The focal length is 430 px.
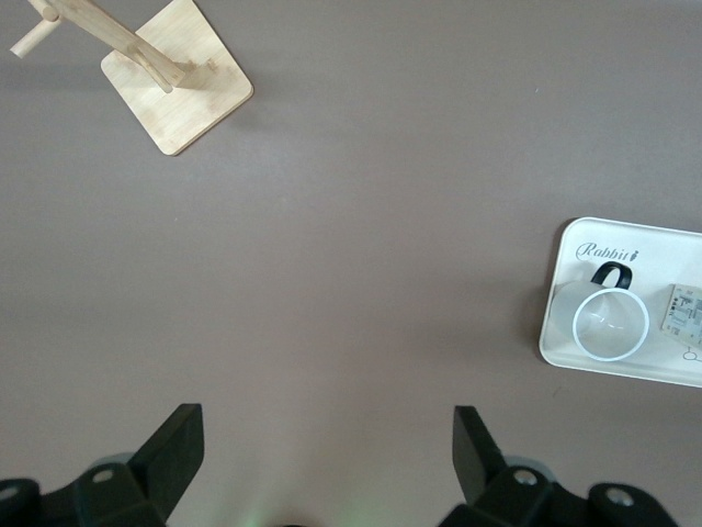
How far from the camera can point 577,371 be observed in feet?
2.076

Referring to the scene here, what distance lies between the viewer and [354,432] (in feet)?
2.170

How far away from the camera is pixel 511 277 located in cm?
61.8

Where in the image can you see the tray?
(570,247)

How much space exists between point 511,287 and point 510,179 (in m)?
0.154

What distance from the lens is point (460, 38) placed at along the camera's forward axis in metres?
0.575

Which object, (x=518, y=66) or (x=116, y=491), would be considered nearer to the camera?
(x=116, y=491)

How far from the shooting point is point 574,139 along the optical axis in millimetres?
586

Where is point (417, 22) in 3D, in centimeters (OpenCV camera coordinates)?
(8.6, -33.4, 57.4)

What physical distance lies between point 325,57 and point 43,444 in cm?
75.0

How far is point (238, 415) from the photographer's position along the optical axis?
66.6 centimetres

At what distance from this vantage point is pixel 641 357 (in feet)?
2.045

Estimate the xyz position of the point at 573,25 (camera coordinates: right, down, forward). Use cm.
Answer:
(29.3, -32.5, 56.5)

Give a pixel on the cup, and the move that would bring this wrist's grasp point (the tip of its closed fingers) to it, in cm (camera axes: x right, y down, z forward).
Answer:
[609, 321], offset (37.8, 1.4, 44.5)

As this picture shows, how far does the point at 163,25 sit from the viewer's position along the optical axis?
58.3 centimetres

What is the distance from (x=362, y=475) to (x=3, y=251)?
2.146 ft

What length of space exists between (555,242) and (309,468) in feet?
1.673

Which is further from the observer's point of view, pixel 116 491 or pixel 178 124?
pixel 178 124

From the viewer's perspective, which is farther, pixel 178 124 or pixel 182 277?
pixel 182 277
